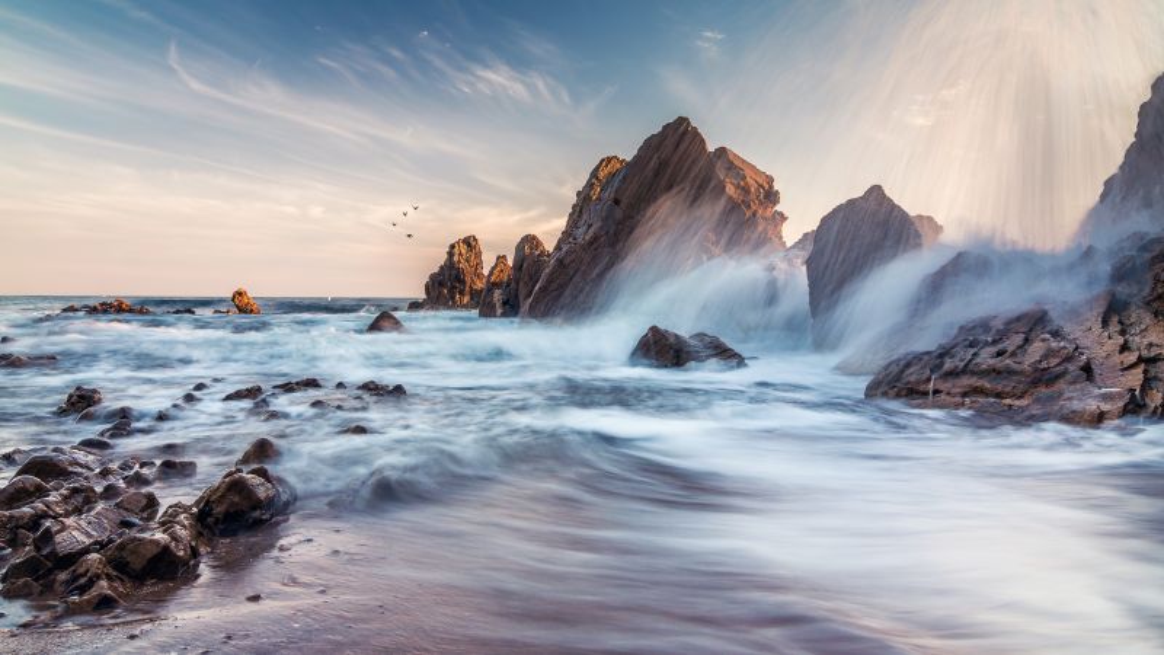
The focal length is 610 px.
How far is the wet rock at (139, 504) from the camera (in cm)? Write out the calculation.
Endpoints: (113, 505), (160, 505)
Real size: about 30.4 cm
Apparent size = 160 - 113 = 47 px
Depth = focal length * real size / apparent size = 610 * 30.4 / 47 = 394.6 cm
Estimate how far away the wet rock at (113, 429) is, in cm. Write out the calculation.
Endpoints: (97, 435), (133, 426)
Real size: about 39.8 cm
Apparent size = sqrt((133 - 97)^2 + (435 - 426)^2) = 37 px
Depth = focal length * real size / apparent size = 610 * 39.8 / 37 = 656.2 cm
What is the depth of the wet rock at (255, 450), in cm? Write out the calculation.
Endpoints: (238, 458), (280, 455)
Real size: about 37.4 cm
Apparent size = sqrt((280 - 238)^2 + (458 - 455)^2) = 42 px
Depth = focal length * real size / apparent size = 610 * 37.4 / 42 = 543.2 cm
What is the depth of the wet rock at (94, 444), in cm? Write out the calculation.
Endpoints: (77, 442), (113, 446)
Real size: about 35.4 cm
Apparent size = sqrt((113 - 77)^2 + (446 - 442)^2) = 36 px
Depth = focal length * real size / apparent size = 610 * 35.4 / 36 = 599.8 cm
